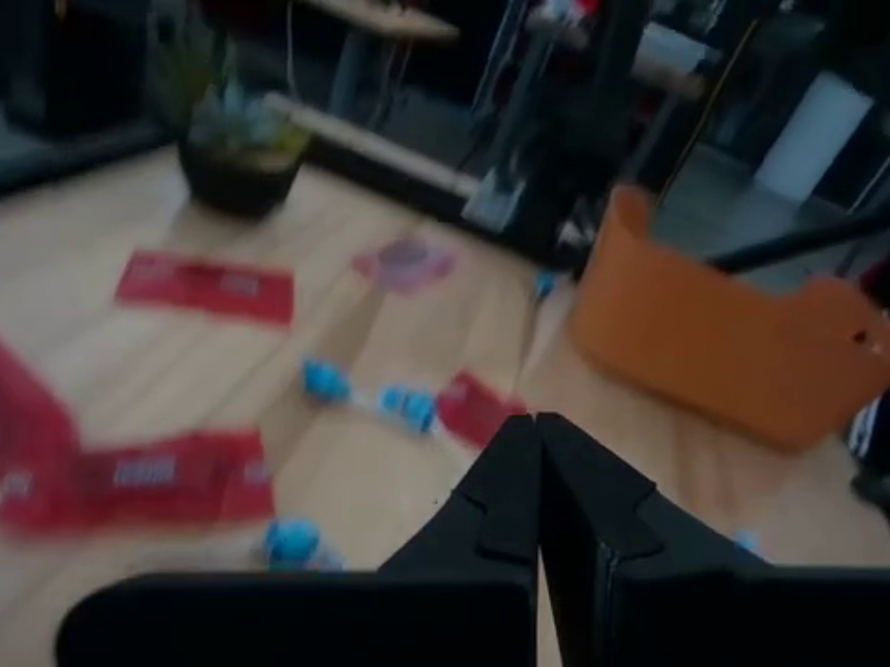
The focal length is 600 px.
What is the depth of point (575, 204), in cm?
65.5
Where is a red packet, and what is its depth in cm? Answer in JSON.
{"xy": [234, 289], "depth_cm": 42.8}
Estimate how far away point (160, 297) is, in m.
0.397
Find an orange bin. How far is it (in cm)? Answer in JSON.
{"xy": [777, 362], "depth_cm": 47.4}
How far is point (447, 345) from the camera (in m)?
0.473
